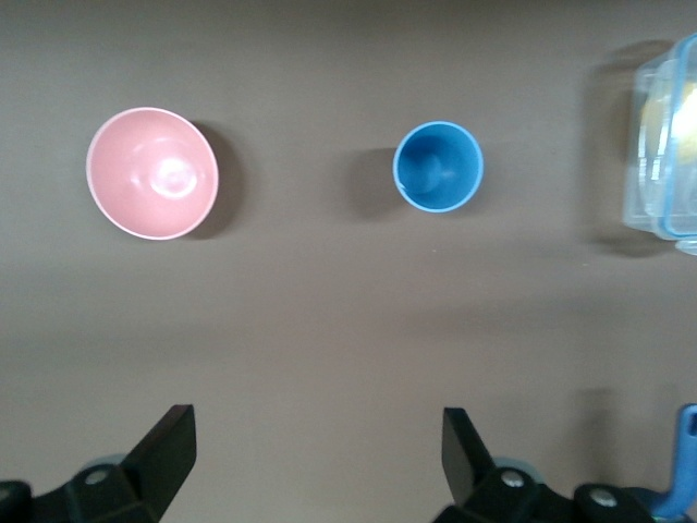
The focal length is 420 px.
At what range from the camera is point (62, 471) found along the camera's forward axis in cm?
55.2

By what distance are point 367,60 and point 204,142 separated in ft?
0.66

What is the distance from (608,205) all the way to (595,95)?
0.13 m

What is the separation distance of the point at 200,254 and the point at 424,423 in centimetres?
35.5

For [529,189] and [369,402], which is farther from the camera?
[369,402]

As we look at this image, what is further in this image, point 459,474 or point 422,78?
point 422,78

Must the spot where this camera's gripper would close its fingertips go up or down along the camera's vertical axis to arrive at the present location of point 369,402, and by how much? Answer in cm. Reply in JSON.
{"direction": "down", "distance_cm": 12.0}

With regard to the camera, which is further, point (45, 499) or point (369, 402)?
point (369, 402)

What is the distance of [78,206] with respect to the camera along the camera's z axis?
0.49m

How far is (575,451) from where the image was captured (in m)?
0.56

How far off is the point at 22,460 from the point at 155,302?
28.5cm

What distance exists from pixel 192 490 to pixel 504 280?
1.623ft

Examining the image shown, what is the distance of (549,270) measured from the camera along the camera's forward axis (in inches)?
20.33

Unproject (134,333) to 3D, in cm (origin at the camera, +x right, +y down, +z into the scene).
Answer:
(-26.9, 8.8, 52.0)

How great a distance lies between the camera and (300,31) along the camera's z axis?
462 millimetres

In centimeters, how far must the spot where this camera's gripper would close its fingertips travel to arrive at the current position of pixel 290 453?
44.0

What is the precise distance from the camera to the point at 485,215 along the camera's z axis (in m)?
0.50

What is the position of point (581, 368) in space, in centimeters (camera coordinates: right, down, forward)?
(29.7, 13.7, 54.1)

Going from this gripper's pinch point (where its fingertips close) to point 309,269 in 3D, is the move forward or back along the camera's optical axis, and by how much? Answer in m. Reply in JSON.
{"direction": "forward", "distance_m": 0.346}

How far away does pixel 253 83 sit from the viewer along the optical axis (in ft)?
1.54

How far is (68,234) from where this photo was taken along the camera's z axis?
1.630 feet

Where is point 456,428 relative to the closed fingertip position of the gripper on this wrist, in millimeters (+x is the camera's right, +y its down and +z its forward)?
(44, -8, -33)

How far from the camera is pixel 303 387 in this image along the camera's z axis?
53.7 centimetres

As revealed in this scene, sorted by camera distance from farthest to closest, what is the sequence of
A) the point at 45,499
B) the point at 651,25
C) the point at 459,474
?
the point at 651,25, the point at 459,474, the point at 45,499

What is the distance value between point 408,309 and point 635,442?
363 mm

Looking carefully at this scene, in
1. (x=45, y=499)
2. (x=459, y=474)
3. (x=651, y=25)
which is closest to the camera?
(x=45, y=499)

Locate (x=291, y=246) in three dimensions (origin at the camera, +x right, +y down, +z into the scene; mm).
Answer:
(-72, -20, 505)
